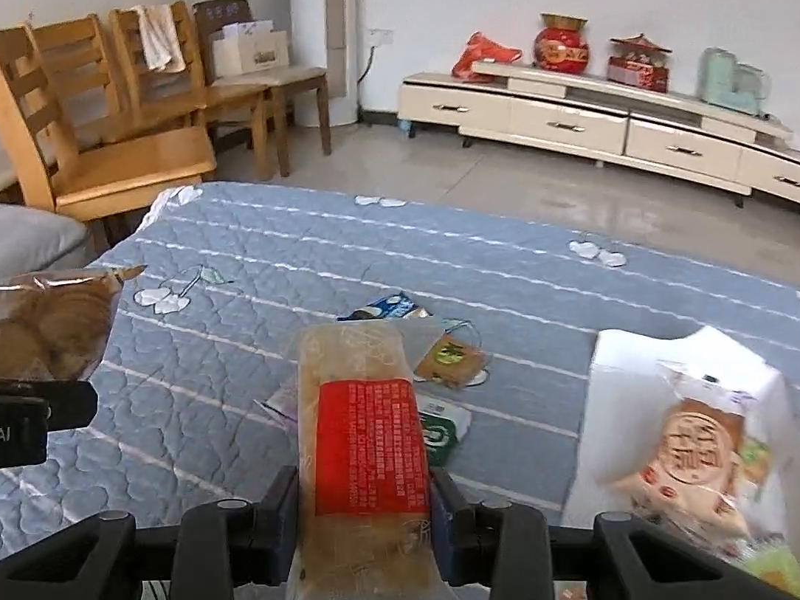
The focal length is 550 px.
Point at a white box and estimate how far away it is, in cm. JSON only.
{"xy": [240, 54], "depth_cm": 202.2}
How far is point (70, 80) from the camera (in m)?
1.539
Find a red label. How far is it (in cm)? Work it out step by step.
Location: (371, 457)
Opposite edges: (316, 447), (424, 447)
Size in pixels = 424 - 316 = 108 px
Physical size: about 2.6 cm
Depth = focal length * physical size / size in pixels = 550 * 2.6 / 108 = 13.2 cm
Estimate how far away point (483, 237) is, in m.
0.605
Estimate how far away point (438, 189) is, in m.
2.128
